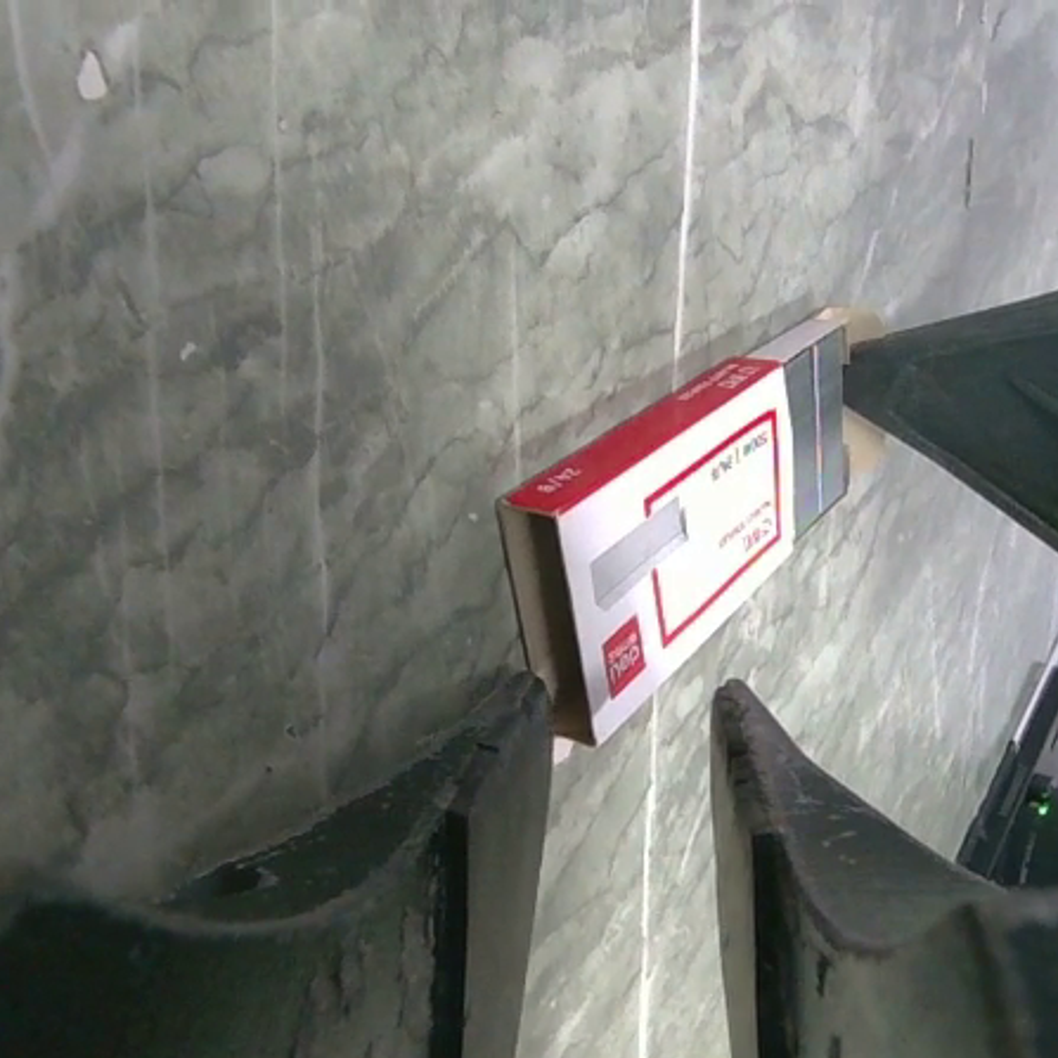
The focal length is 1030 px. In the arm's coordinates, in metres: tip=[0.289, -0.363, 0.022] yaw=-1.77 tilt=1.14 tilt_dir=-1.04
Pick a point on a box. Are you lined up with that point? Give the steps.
Box: pixel (668, 514)
Where the gripper would land if lowered vertically: (592, 685)
Gap right in the picture ~ 0.019 m
Gap up in the picture ~ 0.023 m
Picture right, in the arm's axes = (cos(yaw), sin(yaw)) = (cos(-1.77), sin(-1.77)) = (-0.198, -0.980)
Picture up, in the arm's axes = (-sin(yaw), cos(yaw)) = (0.980, -0.198)
Move = gap right * picture right + gap up * picture up = 0.019 * (-0.198, -0.980) + 0.023 * (0.980, -0.198) = (0.019, -0.023) m
New position = tip + move = (0.289, -0.363) + (0.019, -0.023) = (0.308, -0.386) m
Distance to move = sqrt(0.019**2 + (-0.023)**2) = 0.030 m
Lined up (within 0.02 m)? 0.030 >= 0.02, so no
